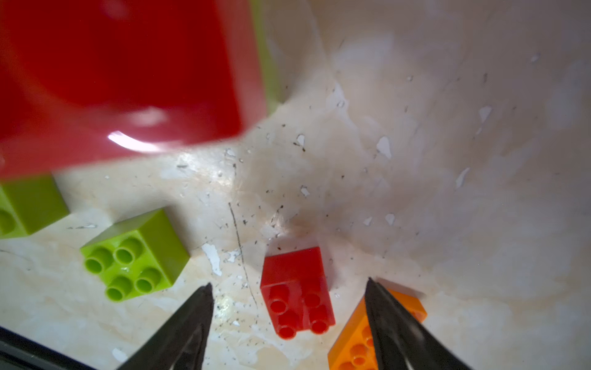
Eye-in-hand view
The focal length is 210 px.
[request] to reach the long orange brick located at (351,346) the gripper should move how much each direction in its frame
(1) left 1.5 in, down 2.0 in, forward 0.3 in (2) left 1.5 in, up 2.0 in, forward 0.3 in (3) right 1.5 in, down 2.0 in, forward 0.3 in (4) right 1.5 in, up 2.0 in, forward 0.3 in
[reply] (3)
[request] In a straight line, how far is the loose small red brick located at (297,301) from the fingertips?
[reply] 0.3 in
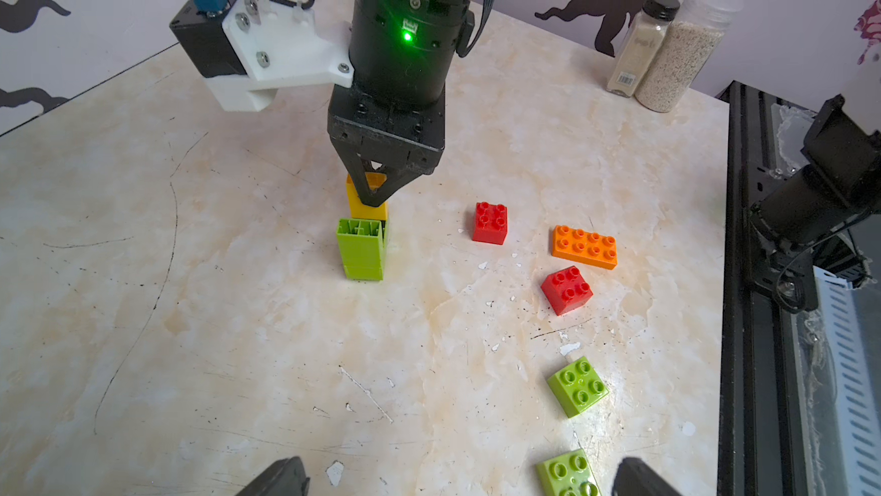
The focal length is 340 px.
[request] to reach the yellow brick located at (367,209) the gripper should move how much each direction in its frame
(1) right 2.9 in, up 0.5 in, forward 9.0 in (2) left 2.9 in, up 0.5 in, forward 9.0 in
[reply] (2)
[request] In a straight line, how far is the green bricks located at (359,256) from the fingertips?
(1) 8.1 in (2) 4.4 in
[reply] (1)
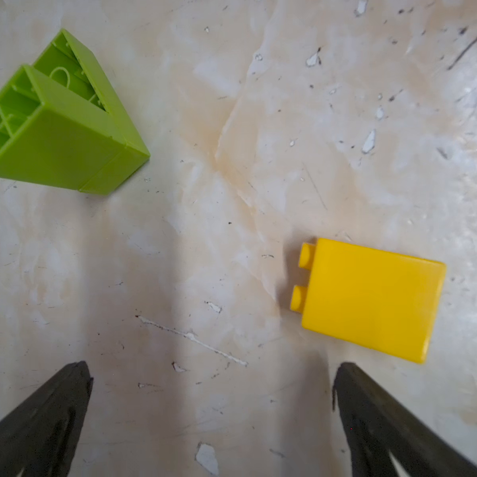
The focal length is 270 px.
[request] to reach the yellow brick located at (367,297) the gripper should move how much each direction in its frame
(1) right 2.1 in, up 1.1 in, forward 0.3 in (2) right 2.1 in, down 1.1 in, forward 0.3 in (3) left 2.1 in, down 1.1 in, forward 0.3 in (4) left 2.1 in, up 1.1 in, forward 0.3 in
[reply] (1)
